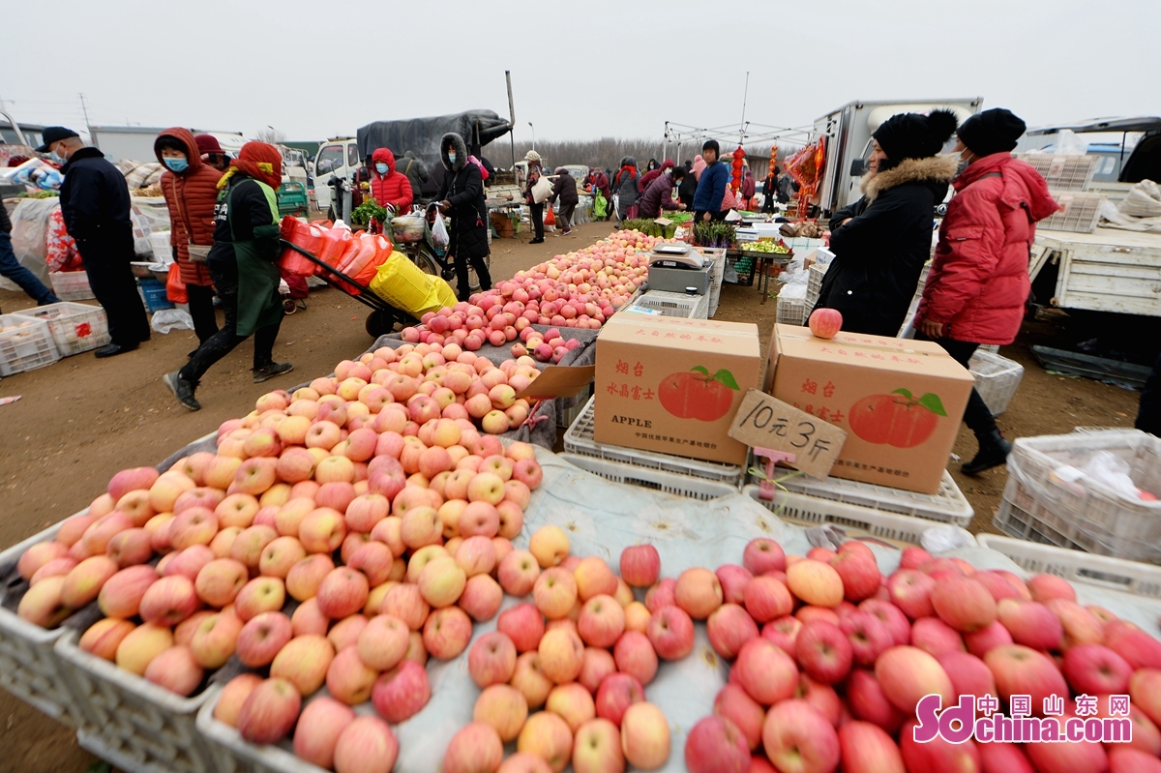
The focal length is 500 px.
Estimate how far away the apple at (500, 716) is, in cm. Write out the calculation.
Edge pixels: (479, 695), (523, 725)
True size: about 14.6 cm
Apparent size = sqrt((523 - 479)^2 + (725 - 695)^2) = 53 px
Distance from the camera = focal length * true size / apparent size = 500 * 14.6 / 53 = 137.7 cm
